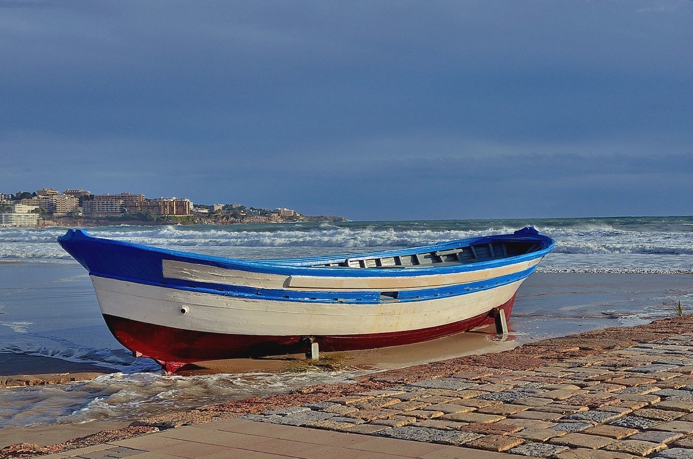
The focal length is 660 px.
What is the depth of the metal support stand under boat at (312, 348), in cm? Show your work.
Opposite edges: (310, 336), (313, 360)
True size ≈ 29.9 cm
Size in pixels = sqrt((313 - 310)^2 + (360 - 336)^2) = 24 px
Depth = focal length * true size / size in pixels = 660 * 29.9 / 24 = 822.2 cm
